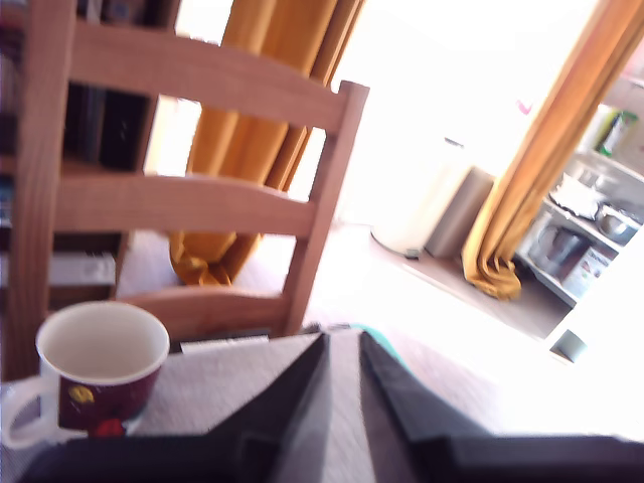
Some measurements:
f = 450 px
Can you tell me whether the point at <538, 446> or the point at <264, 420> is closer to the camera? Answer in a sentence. In the comparison between the point at <538, 446> and the point at <264, 420>, the closer to the camera is the point at <538, 446>.
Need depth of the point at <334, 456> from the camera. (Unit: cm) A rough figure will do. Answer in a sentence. As far as I can tell, the point at <334, 456> is 38cm from the camera.
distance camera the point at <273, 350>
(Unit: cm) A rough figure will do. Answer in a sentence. From where the picture was taken, the point at <273, 350> is about 46cm away.
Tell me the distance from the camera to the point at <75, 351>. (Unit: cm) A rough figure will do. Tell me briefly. The depth of the point at <75, 351> is 35cm.
